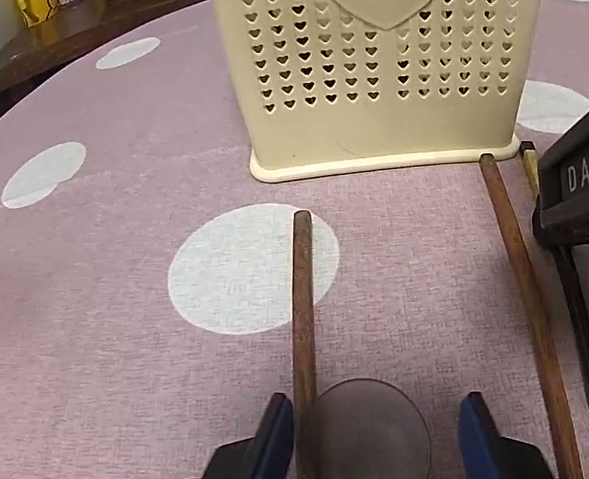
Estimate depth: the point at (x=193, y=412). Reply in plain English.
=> Depth: 0.142m.
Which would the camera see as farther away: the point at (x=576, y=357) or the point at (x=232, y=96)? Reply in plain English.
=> The point at (x=232, y=96), I'd say.
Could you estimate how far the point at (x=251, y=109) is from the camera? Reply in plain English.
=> Estimated at 0.197m.
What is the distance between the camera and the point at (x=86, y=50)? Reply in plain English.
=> The point at (x=86, y=50) sits about 0.597m away.
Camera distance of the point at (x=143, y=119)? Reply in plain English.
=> Roughly 0.301m.
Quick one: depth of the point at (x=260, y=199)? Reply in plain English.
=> Approximately 0.213m.
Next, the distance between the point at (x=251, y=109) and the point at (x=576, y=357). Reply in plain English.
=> I get 0.162m.
